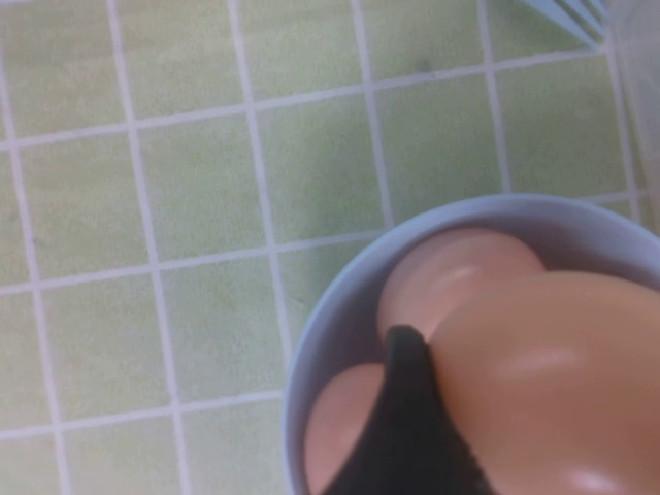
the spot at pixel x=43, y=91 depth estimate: 0.218 m.
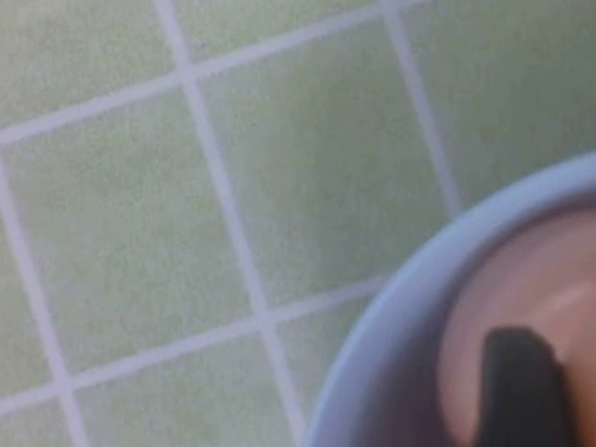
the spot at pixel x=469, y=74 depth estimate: 0.220 m.
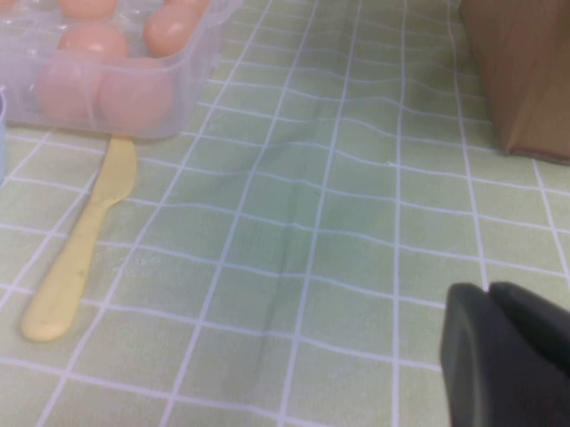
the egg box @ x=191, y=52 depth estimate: 0.340 m.
